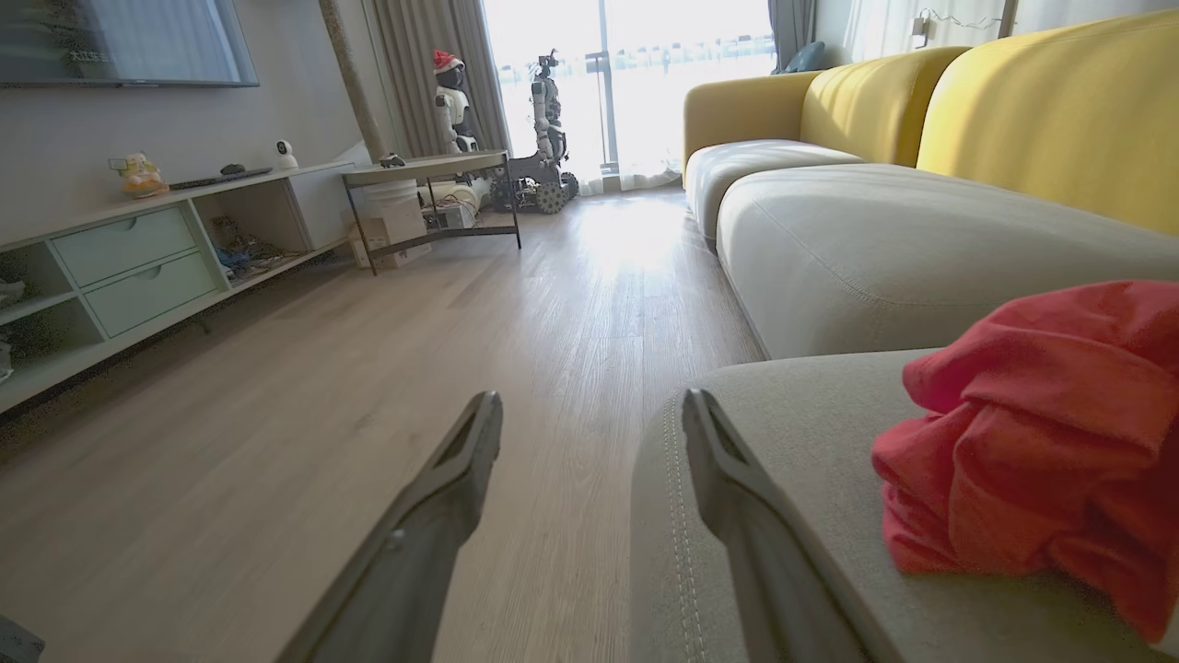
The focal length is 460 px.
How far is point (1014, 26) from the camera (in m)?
1.34
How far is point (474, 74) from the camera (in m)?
3.36
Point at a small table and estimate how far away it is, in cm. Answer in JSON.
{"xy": [425, 174], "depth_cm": 190.2}
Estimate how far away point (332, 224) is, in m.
2.12
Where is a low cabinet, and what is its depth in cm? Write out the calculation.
Position in the image: (137, 258)
Endpoints: (134, 202), (190, 316)
Span in pixels = sqrt((190 - 134)^2 + (316 - 202)^2) = 127 px
Physical span ≈ 37.8 cm
Depth = focal length * physical span / span in pixels = 460 * 37.8 / 127 = 136.9 cm
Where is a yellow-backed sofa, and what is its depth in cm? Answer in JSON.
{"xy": [1041, 110], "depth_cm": 89.2}
